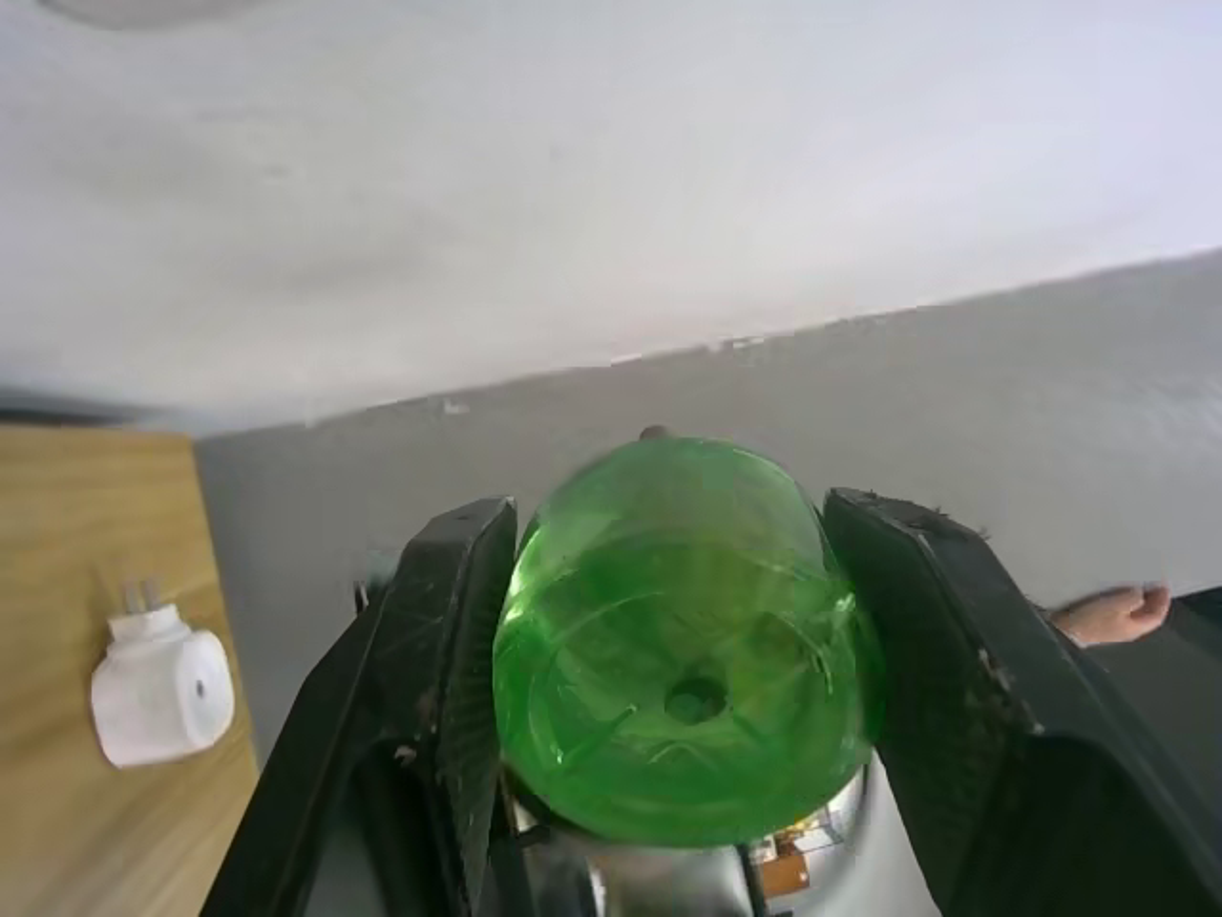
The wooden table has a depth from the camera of 34.2 cm.
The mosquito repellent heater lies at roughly 34.9 cm from the camera.
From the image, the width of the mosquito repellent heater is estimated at 6.4 cm.
